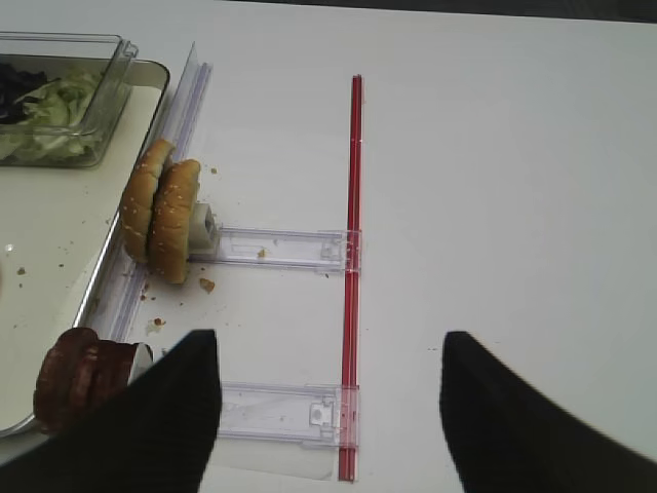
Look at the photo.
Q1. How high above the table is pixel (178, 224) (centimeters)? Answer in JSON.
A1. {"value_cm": 7.1}

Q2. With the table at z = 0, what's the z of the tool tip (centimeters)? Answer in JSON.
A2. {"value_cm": 22.1}

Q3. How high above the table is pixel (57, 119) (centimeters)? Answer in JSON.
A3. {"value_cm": 3.1}

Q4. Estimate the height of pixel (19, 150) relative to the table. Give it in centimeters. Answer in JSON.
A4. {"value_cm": 2.0}

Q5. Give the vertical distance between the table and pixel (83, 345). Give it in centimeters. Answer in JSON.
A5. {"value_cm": 5.8}

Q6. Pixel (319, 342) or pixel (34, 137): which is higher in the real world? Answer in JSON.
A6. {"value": "pixel (34, 137)"}

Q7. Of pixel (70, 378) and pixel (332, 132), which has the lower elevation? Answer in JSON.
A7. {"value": "pixel (332, 132)"}

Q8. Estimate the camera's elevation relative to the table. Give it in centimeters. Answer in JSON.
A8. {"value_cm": 33.6}

